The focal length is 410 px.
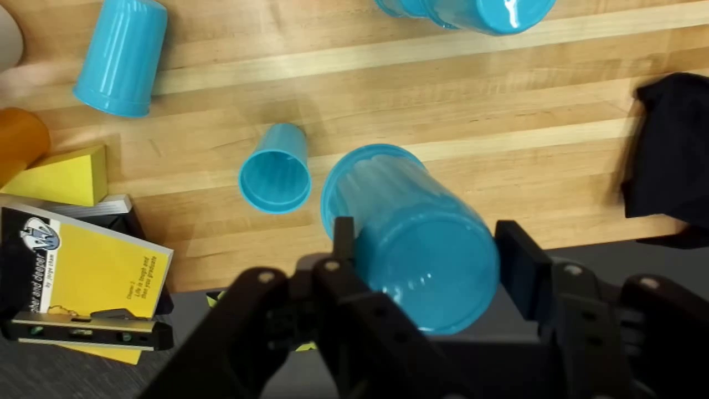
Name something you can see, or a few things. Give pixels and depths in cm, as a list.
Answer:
- book (110, 266): 53.8 cm

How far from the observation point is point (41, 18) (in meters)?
0.445

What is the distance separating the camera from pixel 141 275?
548mm

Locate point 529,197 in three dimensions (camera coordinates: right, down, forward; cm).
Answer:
(24.7, -0.3, 57.4)

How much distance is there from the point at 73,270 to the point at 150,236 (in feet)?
0.328

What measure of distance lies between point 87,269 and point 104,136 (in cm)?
17.9

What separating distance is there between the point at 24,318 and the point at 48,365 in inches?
63.53

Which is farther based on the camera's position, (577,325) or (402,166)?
(402,166)

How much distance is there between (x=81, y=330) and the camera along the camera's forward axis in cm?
56.4

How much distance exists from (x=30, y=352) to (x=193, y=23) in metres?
1.938

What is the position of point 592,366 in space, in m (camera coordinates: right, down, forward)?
(0.046, 0.032, 0.079)

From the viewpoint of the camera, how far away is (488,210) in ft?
1.909

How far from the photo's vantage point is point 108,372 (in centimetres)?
180.7

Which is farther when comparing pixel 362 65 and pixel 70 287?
pixel 70 287

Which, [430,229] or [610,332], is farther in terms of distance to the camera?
[430,229]

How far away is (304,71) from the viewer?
477 millimetres

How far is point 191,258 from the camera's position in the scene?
608 millimetres

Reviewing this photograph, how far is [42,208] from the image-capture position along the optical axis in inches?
20.63
